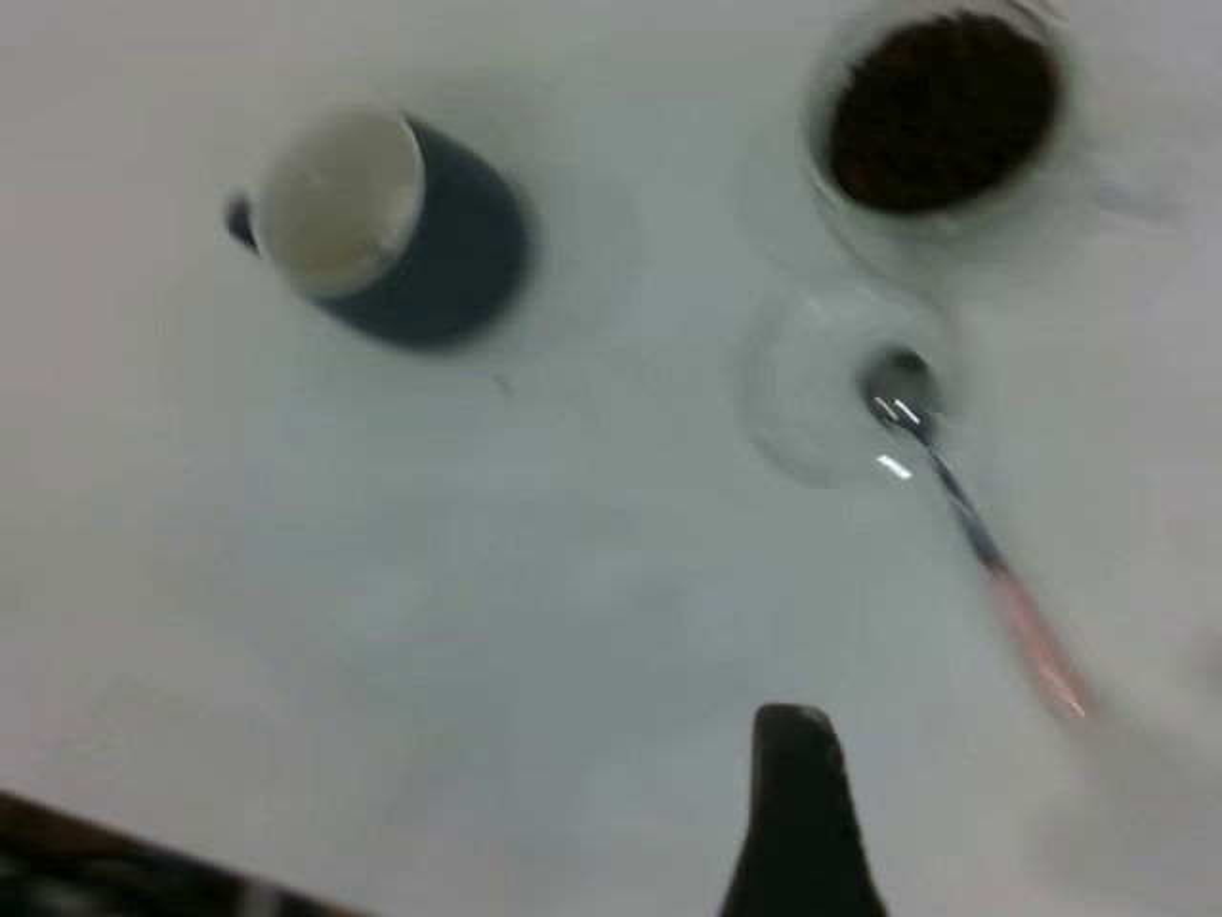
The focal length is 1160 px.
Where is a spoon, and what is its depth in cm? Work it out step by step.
Pixel: (902, 396)
Edge pixels: (882, 356), (1063, 718)
Size in the image = sqrt((1063 - 882)^2 + (718 - 356)^2) = 405 px
Actual size: about 14.6 cm
Depth = focal length * actual size / size in the image = 1160 * 14.6 / 405 = 41.8 cm
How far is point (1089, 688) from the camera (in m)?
0.408
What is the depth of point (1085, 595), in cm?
41.2
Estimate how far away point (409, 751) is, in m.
0.502
